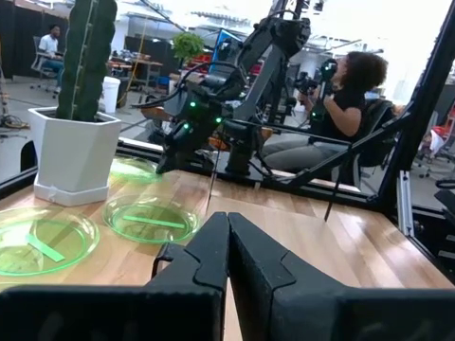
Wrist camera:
(1) If the camera were level and pointing due north, would the white potted cactus be toward the east or west?
Solution: west
(2) Which side edge of the image is the white potted cactus not close to, left or right?
Solution: right
